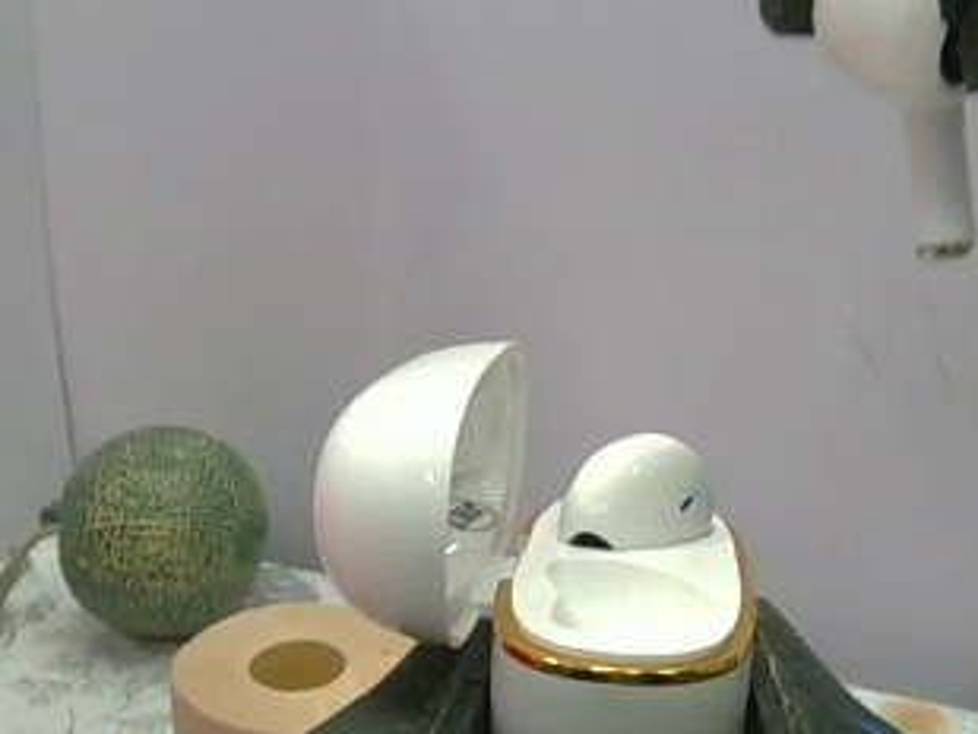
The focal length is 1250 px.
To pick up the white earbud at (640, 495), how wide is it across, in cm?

Somewhere near 1.5 centimeters.

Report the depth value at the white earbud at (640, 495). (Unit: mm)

125 millimeters.

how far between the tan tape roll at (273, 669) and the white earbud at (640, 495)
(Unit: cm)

Best guess: 44.8 centimeters.

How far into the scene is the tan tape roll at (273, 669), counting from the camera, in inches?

21.1 inches or so.

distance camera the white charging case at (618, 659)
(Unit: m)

I'd say 0.107 meters.

